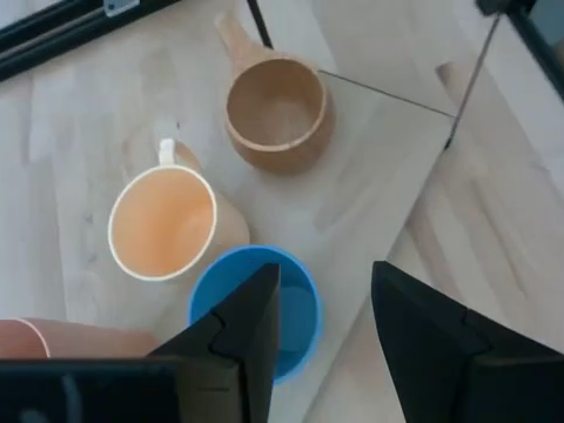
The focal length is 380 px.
Operator here: in the gripper camera, should I jog up or down to aim at the handle near (247,53)?
(1) up (2) down
=> (1) up
What's the camera depth reading for the blue cup near (236,264)?
(1) 128 centimeters (2) 42 centimeters (3) 24 centimeters (4) 73 centimeters
=> (3) 24 centimeters
Is my end effector aligned on the blue cup near (236,264) inside 4.7 centimeters?
(1) Yes (2) No
=> (2) No
Figure out whether the handle near (247,53) lies left or right of the hand.
(1) right (2) left
=> (2) left
Left or right of the gripper: the orange-lined cup near (176,225)?
(1) right (2) left
=> (2) left
